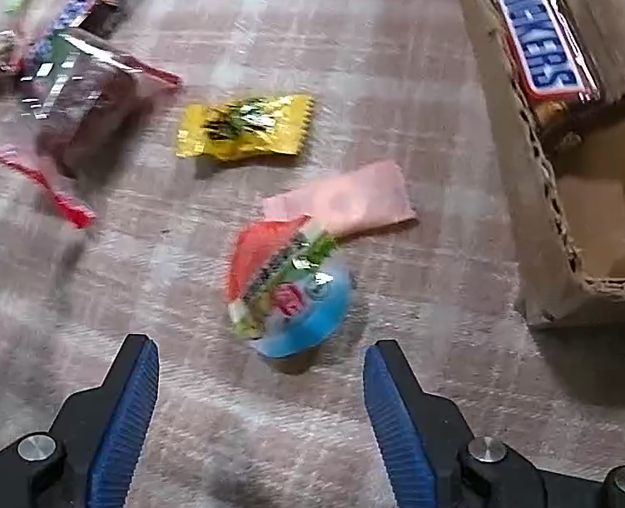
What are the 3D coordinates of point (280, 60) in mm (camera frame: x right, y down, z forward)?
(-12, -76, 191)

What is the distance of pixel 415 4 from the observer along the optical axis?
0.599 feet

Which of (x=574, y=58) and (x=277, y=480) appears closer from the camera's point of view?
(x=574, y=58)

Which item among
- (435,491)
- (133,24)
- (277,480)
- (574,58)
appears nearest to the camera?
(435,491)

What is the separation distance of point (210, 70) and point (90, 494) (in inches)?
6.80

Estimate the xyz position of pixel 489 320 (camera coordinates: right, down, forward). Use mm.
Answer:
(54, 20, 149)

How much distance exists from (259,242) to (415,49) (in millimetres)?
93

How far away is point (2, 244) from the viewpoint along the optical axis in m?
0.203

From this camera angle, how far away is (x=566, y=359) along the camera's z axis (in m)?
0.140

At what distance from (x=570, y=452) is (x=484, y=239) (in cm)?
7.2

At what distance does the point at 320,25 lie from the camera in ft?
0.626

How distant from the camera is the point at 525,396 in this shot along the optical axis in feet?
0.461

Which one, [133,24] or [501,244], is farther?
[133,24]

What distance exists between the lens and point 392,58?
0.179m

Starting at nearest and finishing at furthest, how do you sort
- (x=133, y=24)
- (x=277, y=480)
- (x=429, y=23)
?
(x=277, y=480) → (x=429, y=23) → (x=133, y=24)

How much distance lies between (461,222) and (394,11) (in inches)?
3.53

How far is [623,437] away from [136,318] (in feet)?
0.556

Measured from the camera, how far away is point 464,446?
0.082 metres

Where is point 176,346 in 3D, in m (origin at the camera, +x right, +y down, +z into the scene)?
(-0.046, 0.032, 0.171)

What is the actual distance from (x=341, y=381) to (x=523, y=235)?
70 mm

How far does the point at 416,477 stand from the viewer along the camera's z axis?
0.081 meters

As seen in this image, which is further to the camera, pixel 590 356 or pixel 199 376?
pixel 199 376

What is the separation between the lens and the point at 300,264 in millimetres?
146
